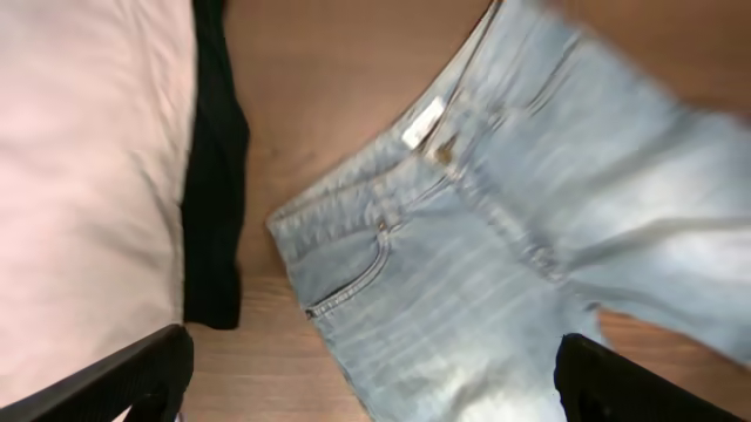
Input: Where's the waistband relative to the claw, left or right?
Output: Left.
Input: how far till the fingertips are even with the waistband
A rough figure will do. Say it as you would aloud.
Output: Twenty-seven centimetres.
